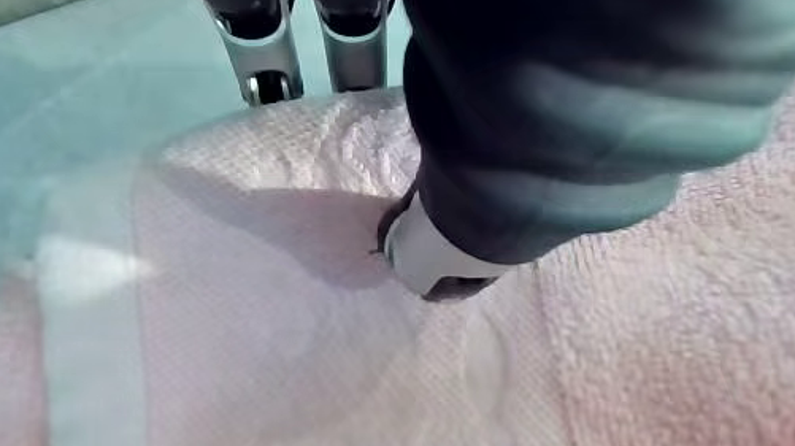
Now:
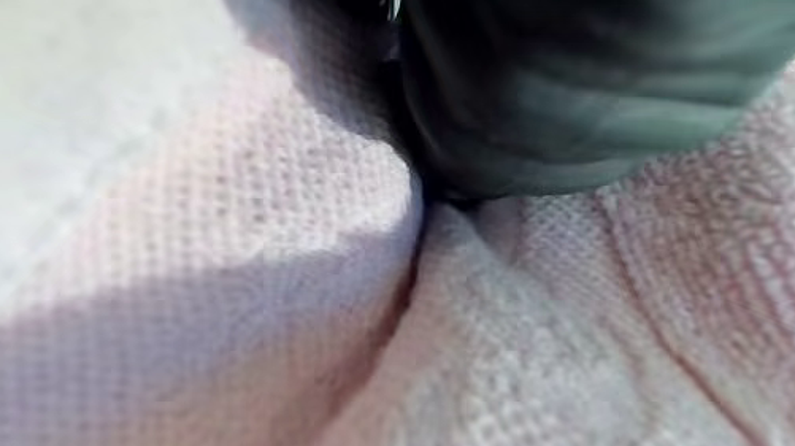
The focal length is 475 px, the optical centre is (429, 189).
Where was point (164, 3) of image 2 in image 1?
out of view
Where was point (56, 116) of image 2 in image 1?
out of view
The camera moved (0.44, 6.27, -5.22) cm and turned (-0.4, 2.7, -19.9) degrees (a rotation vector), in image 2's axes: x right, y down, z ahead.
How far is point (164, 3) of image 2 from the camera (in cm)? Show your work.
In image 1: out of view, so can't triangulate
Depth ≈ 7.7 cm
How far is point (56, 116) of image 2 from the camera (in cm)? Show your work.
In image 1: out of view, so can't triangulate
Depth ≈ 7.3 cm
